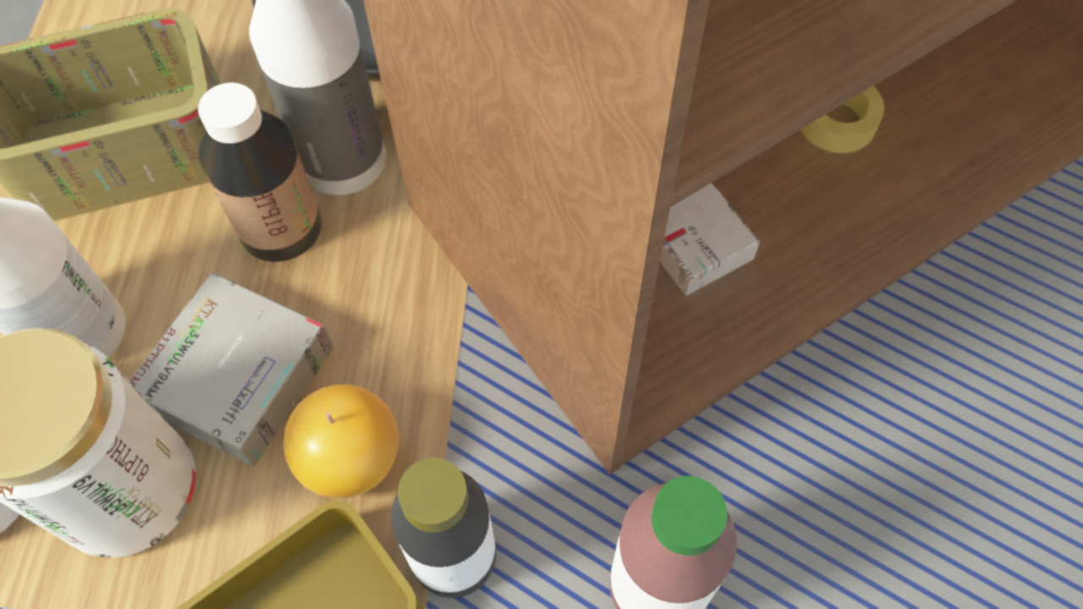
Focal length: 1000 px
Along the camera's viewing axis, the bottle @ [444, 528] is 0.439 meters out.
Measured from the camera, the box @ [705, 240] is 0.594 meters away.
The distance from the camera to point [842, 249] exceeds that to the jar @ [86, 447] by 0.177 meters.
From where the picture was taken, the bin @ [99, 94] is about 0.670 meters away.
